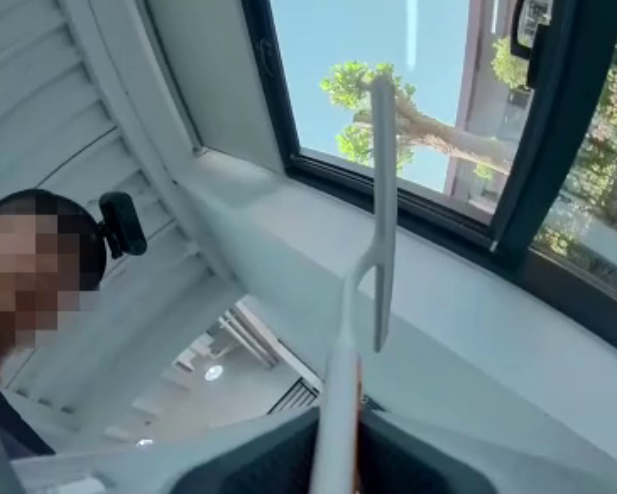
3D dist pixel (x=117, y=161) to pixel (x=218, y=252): 872 millimeters
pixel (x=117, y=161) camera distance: 1308 millimeters
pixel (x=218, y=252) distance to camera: 1827 millimeters
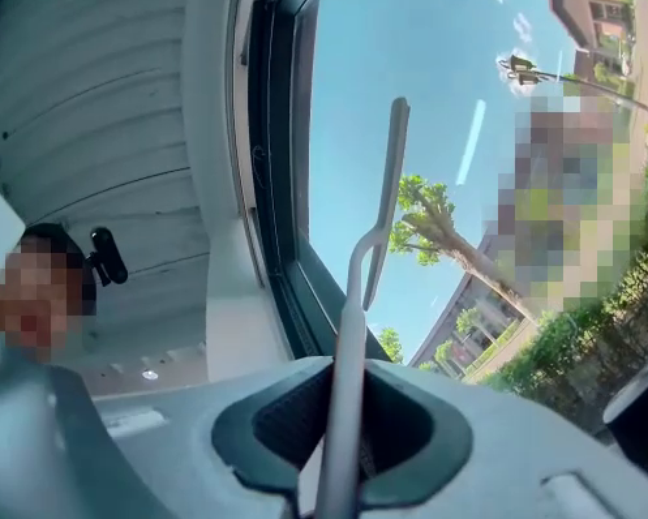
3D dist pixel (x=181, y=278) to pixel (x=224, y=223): 847 millimeters
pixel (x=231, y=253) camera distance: 874 millimeters
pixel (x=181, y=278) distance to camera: 1548 millimeters
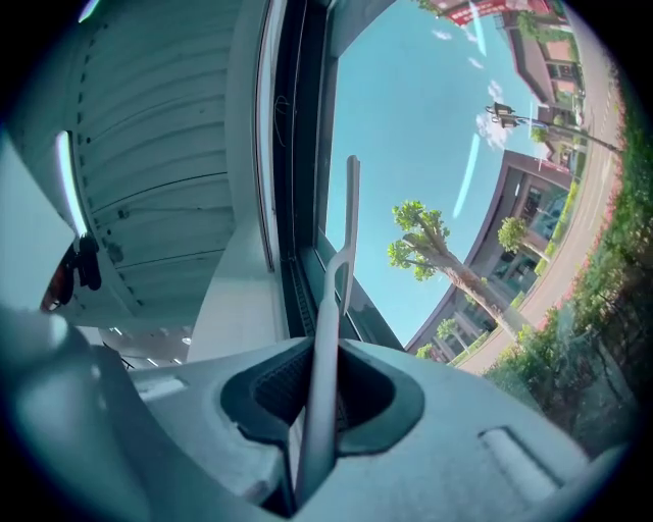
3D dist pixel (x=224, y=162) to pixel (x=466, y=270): 3704 millimeters
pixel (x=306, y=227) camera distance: 430 millimeters
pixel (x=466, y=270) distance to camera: 2265 millimeters
